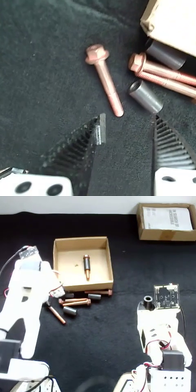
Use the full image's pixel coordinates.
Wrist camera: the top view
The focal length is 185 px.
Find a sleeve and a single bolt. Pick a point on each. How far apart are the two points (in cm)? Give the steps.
Sleeve: at (146, 96), depth: about 16.8 cm
Single bolt: at (105, 79), depth: about 16.2 cm
Difference in the image plane: about 4.0 cm
Depth difference = 16.8 - 16.2 = 0.6 cm
Distance = sqrt(difference in the image plane^2 + depth difference^2) = sqrt(4.0^2 + 0.6^2) = 4.0 cm
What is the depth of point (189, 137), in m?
0.200
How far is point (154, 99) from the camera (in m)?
0.171
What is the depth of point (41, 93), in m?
0.174
